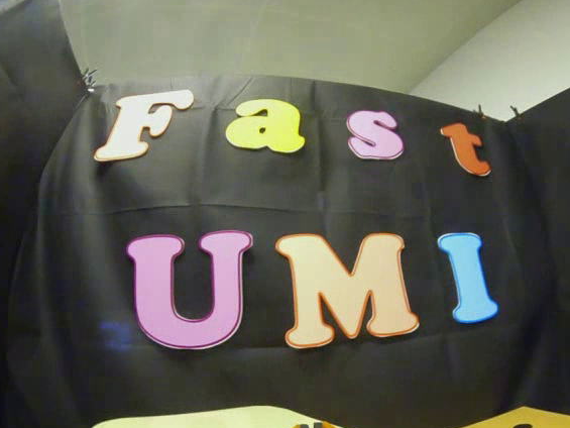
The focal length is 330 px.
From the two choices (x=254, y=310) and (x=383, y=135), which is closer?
(x=254, y=310)

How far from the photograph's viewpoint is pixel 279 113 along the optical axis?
0.950 metres

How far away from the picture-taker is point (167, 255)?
2.285 ft

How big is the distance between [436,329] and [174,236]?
2.286ft

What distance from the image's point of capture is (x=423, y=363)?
66.0 cm

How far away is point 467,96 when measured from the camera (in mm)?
1553

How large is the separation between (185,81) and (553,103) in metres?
1.447

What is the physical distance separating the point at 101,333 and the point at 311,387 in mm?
504

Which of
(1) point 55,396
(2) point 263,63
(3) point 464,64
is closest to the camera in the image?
(1) point 55,396

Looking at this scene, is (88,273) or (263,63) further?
(263,63)

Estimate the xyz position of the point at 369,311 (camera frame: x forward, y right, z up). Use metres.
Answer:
(0.705, 0.199, -0.255)

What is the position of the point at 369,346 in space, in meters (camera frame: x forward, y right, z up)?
(0.666, 0.196, -0.343)

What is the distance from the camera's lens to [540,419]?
48.7cm

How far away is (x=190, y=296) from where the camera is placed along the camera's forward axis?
0.664 m

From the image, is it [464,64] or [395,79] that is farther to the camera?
[395,79]

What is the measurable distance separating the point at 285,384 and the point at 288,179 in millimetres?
567

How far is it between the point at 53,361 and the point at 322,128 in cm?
102.2

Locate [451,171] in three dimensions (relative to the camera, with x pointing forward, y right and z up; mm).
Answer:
(960, 535, 184)

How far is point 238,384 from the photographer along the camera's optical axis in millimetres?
597

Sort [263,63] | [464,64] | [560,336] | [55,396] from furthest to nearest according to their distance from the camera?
[263,63] > [464,64] > [560,336] > [55,396]

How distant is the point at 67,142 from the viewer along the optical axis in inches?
32.46

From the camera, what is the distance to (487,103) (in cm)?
138.8

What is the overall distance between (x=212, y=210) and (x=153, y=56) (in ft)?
6.351
